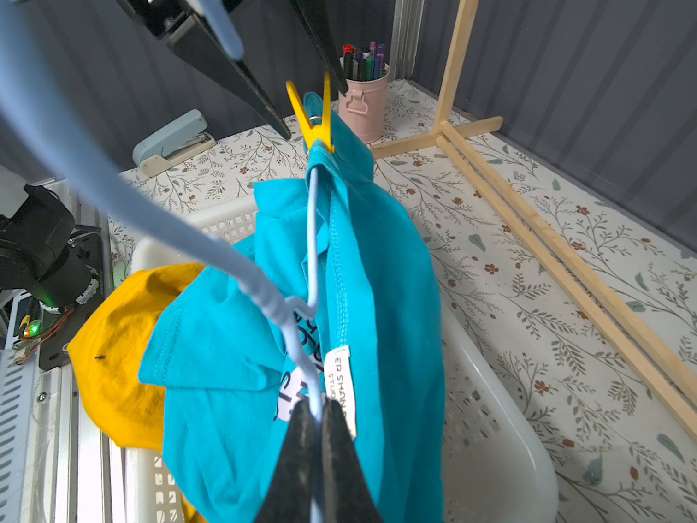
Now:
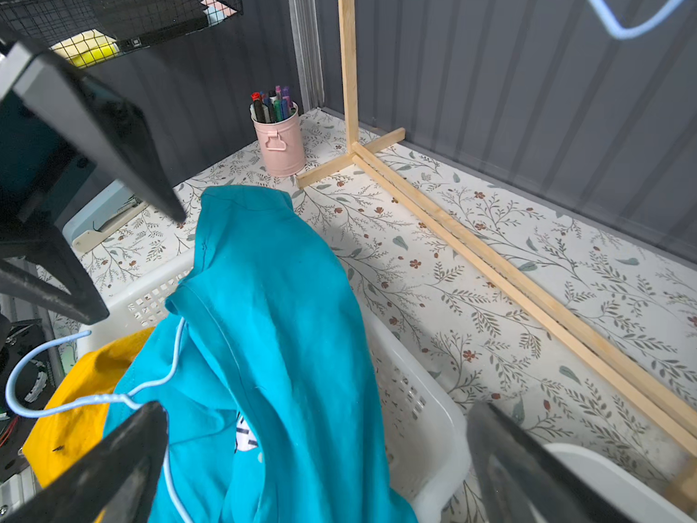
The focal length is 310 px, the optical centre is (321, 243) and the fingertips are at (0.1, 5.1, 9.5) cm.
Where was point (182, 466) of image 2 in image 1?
[215, 415]
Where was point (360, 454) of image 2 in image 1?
[412, 464]
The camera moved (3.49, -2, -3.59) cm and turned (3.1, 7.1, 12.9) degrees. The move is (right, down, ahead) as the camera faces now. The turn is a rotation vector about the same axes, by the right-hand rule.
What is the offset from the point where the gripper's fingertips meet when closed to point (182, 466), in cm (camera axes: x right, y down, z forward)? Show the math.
In image 1: (215, 415)
Lens distortion: small
Corrected for the turn = (215, 415) rotated by (-3.1, -7.1, -12.9) degrees = (213, 472)
Parallax in x = 213 - 182 = 31 px
Pixels from centre = 213 - 321 = -108 px
Depth = (focal length * move right - pixels from centre * move ahead) / parallax = (310 * 3.49 - (-108) * (-3.59)) / 31 = (1081.9 - 387.72) / 31 = 694.18 / 31 = 22.4 cm
Right of the camera: about -10.0 cm
Down from the camera: about 15.1 cm
From the fingertips = (right, down, depth) - fingertips = (-10.0, 15.1, 22.4) - (0.1, 5.1, 9.5) = (-10.1, 10.0, 12.9) cm
Would closing now pinch that exact spot? no
